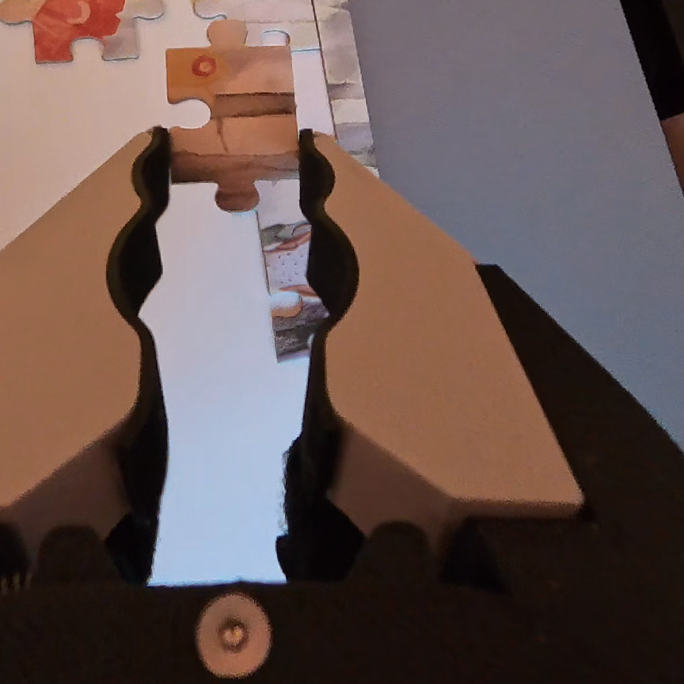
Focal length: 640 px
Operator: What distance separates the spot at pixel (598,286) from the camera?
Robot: 24.2 centimetres.
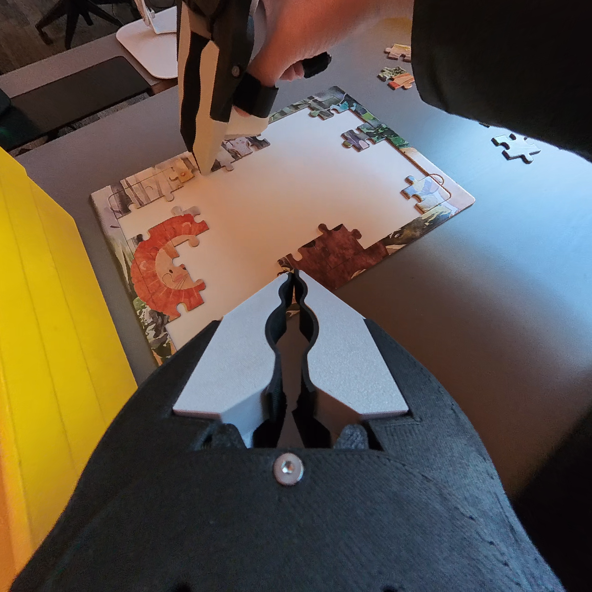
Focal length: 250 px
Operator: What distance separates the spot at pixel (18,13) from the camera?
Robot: 193.6 centimetres.
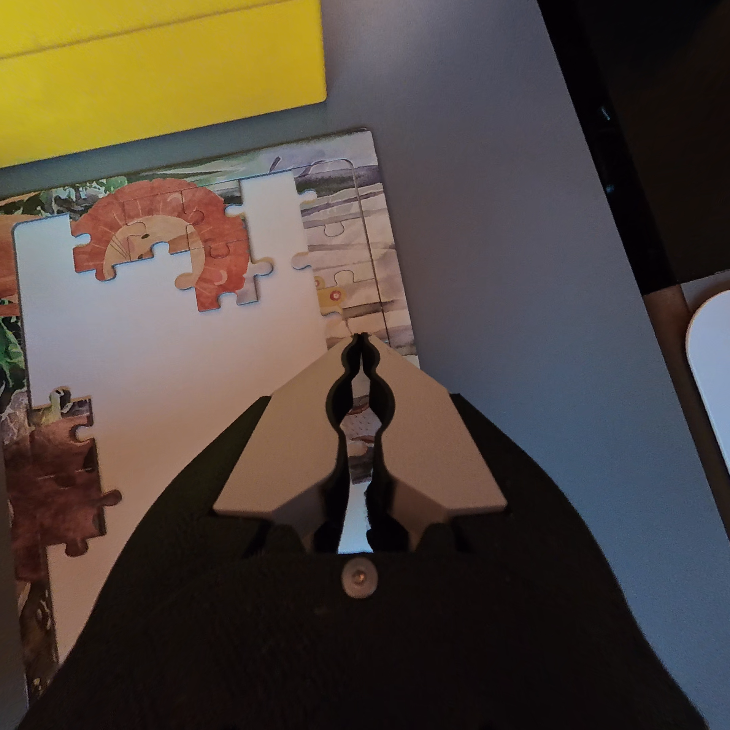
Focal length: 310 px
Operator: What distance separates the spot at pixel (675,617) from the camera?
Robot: 14.5 centimetres.
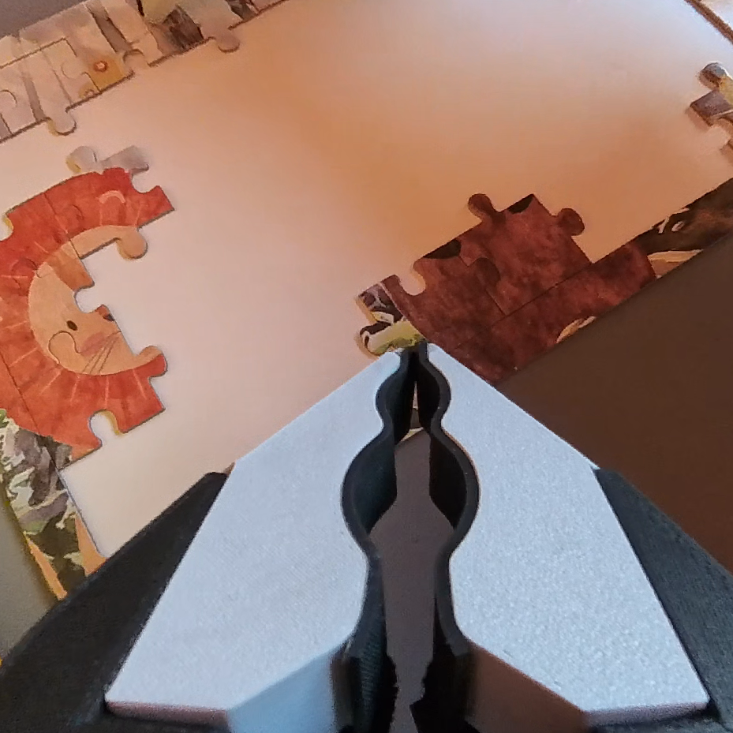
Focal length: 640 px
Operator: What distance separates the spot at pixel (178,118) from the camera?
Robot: 23.8 centimetres.
